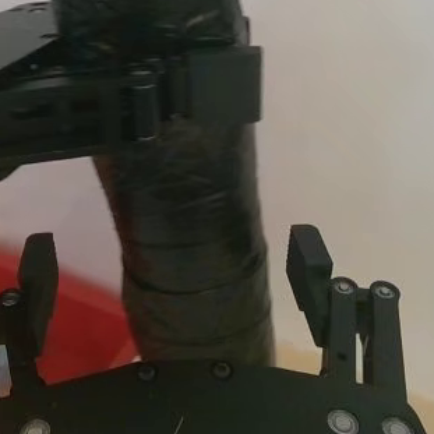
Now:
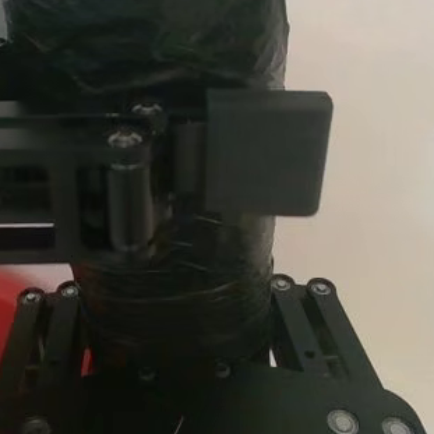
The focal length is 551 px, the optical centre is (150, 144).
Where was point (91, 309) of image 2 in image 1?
[122, 218]
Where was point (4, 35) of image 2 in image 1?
[56, 32]
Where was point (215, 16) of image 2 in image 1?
[191, 7]
